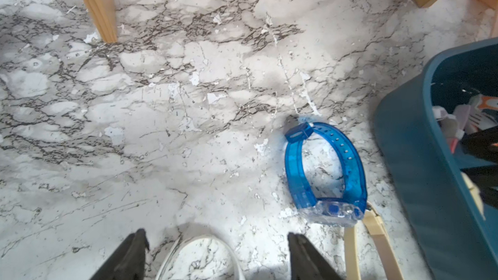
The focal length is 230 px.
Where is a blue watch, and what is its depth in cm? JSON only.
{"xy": [338, 211], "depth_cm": 16.3}
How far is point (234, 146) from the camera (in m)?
0.203
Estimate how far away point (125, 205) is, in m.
0.180
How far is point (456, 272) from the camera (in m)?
0.165
